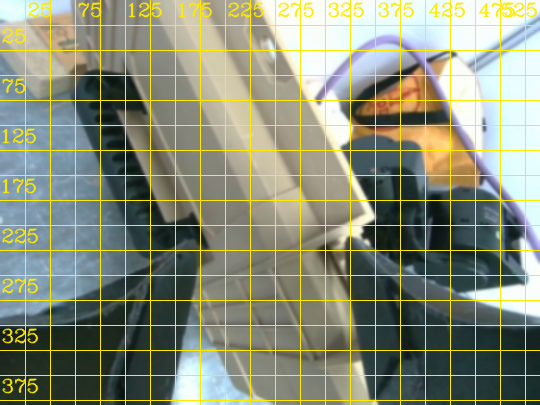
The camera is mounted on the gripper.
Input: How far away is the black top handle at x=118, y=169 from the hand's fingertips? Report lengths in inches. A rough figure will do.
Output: ~5 inches
